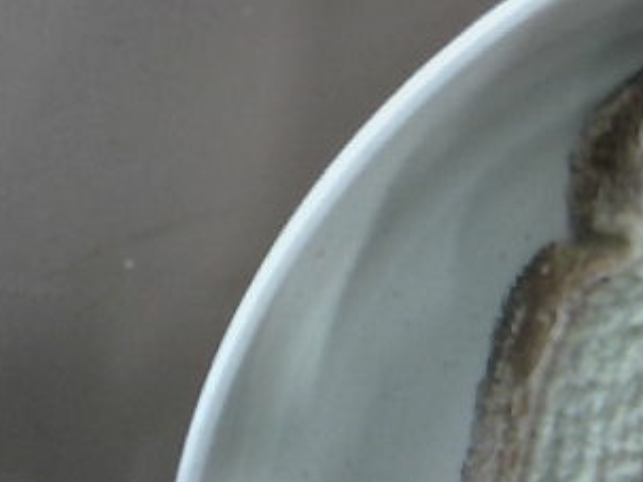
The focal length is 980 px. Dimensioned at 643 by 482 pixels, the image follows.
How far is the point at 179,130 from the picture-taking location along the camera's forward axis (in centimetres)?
14.3

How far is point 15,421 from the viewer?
0.492 ft

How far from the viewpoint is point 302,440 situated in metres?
0.155

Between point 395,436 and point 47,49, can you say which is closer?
point 47,49

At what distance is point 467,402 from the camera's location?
0.164 metres

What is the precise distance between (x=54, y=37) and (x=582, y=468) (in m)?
0.100

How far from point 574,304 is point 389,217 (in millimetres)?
28

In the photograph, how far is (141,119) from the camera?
0.462 feet

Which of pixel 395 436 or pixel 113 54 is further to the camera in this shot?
pixel 395 436

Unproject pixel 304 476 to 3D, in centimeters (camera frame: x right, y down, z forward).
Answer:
(-0.3, 3.7, 15.8)

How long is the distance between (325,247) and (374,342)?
23 mm

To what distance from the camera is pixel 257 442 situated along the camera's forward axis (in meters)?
0.149

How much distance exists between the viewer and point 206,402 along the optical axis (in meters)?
0.142

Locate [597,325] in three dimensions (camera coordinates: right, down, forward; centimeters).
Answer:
(3.9, 1.2, 14.8)

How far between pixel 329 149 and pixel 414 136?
0.015m

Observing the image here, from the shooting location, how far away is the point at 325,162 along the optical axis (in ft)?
0.492

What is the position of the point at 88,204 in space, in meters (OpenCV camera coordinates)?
(-0.034, -0.005, 0.142)

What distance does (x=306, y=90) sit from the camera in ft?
0.479

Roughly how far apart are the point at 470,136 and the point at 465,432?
0.161 ft

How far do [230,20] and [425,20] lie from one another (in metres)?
0.029

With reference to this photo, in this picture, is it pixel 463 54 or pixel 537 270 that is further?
pixel 537 270
